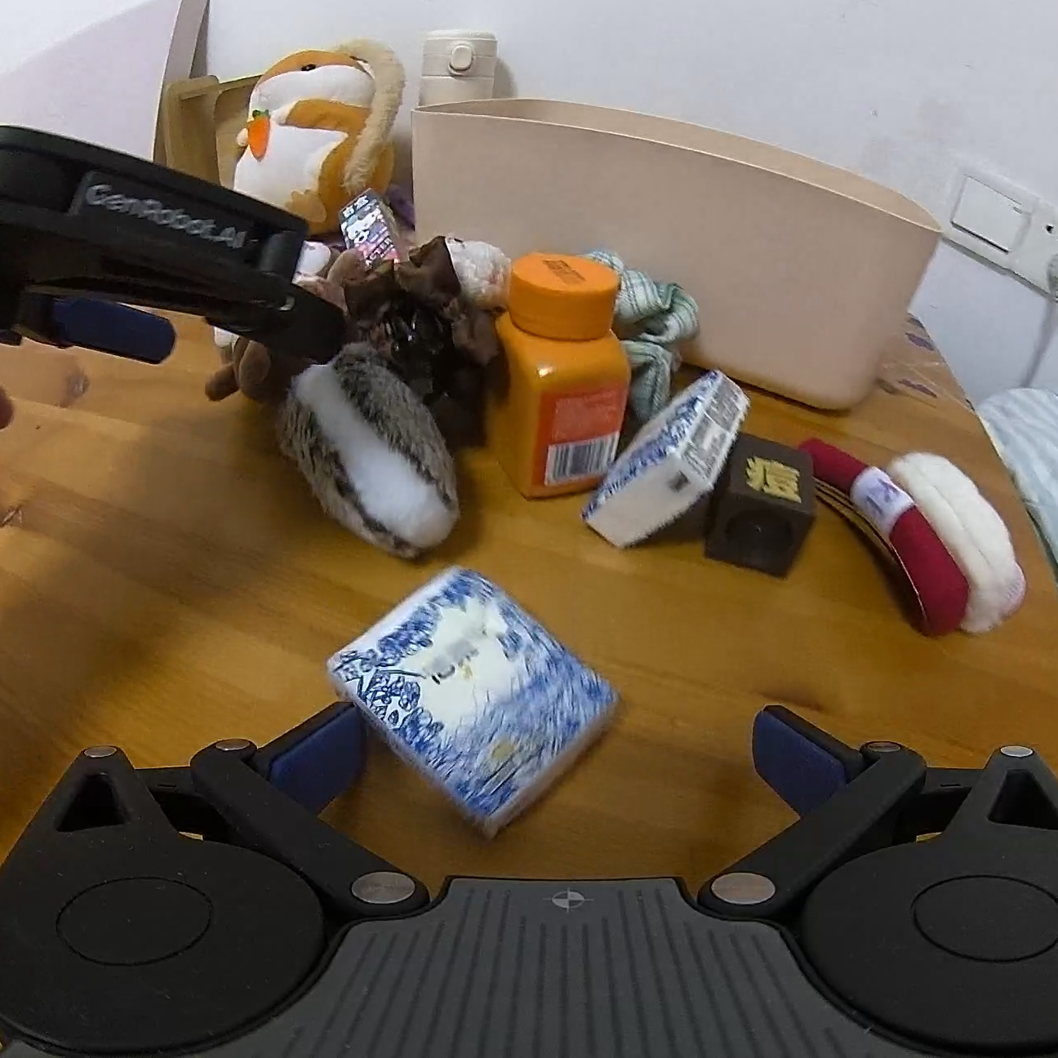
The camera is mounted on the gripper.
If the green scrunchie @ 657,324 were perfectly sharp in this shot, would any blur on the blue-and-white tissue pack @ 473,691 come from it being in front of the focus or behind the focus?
in front of the focus
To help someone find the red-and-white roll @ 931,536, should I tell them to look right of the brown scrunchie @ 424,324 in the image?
yes
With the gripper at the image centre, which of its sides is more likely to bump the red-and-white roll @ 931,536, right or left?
right
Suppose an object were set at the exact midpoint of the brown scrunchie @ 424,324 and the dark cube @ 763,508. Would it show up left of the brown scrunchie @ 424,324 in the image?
no
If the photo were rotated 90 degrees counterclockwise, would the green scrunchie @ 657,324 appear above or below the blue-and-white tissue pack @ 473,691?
above
